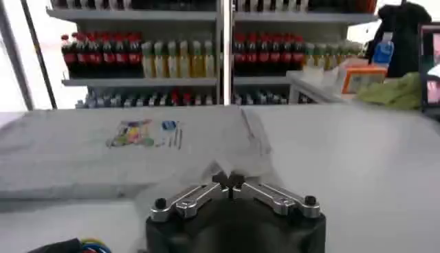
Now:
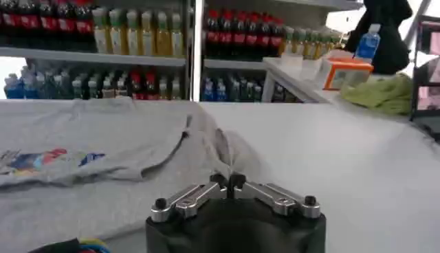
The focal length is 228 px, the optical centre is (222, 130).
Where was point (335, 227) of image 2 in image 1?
[339, 176]
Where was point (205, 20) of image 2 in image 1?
[233, 44]
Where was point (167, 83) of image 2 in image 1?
[201, 100]
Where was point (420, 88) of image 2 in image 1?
[428, 83]
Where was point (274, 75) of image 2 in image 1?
[298, 87]
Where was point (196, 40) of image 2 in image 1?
[226, 62]
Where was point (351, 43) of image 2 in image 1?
[370, 52]
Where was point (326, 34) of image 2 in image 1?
[346, 46]
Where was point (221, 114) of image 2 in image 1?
[251, 113]
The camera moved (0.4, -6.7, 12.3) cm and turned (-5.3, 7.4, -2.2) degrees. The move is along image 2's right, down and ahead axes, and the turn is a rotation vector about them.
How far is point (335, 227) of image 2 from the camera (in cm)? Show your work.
In image 1: (339, 176)
Lens distortion: small
Corrected for the turn = (339, 176) rotated by (5.3, -7.4, 2.2) degrees = (301, 156)
Shift in y = 156 - 227 = -71 px
Pixels from centre = 156 - 130 = 26 px
Depth = (focal length * move down - pixels from centre * move ahead) / shift = (228 * (-6.7) - 26 * 12.3) / (-71) = (-1527.6 - 319.8) / (-71) = -1847.4 / (-71) = 26.0 cm
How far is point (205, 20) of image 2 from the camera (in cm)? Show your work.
In image 1: (233, 44)
Lens distortion: small
Corrected for the turn = (233, 44) rotated by (5.3, -7.4, 2.2) degrees = (207, 19)
Shift in x = 207 - 205 = 2 px, too small to triangulate
Depth: about 111.4 cm
